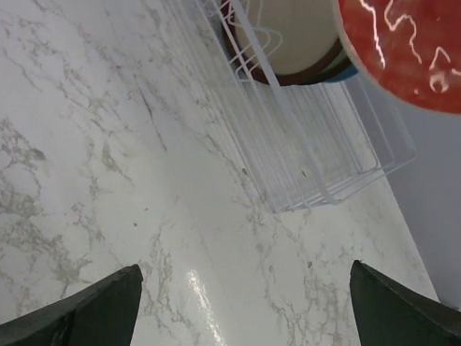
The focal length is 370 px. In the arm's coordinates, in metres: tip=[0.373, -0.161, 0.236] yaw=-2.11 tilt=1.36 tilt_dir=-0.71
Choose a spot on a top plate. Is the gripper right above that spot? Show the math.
Top plate: at (454, 56)
Going straight down, the gripper lands at: (87, 334)
Gap right in the image ≈ 0.162 m
Gap up in the image ≈ 0.187 m
Image right, in the arm's axes = (cos(yaw), sin(yaw)) = (cos(-2.11), sin(-2.11)) = (-0.513, -0.858)
Image up, in the arm's axes = (-sin(yaw), cos(yaw)) = (0.858, -0.513)
Move = gap right × image right + gap up × image up = 0.162 × (-0.513, -0.858) + 0.187 × (0.858, -0.513) = (0.077, -0.235) m
Goal = tip + move = (0.373, -0.161) + (0.077, -0.235) = (0.450, -0.396) m
Distance to move = √(0.077² + (-0.235)²) = 0.247 m
Lined up (within 0.02 m)? 0.247 ≥ 0.02, so no
